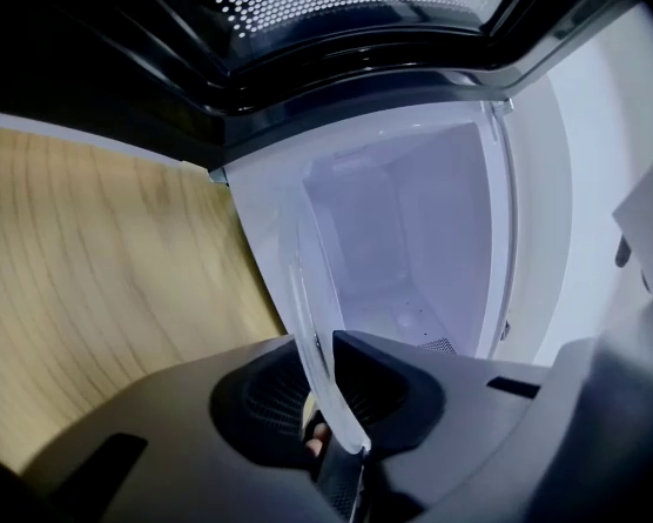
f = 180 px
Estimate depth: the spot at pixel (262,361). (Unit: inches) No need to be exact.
3 inches
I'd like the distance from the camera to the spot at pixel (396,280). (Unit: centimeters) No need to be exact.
44 centimeters
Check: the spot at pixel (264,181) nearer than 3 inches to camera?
No
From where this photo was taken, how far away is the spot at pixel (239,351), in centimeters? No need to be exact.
8 centimeters
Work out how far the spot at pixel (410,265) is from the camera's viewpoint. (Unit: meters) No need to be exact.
0.42 meters
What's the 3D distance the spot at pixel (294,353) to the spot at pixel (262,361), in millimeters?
22 millimeters
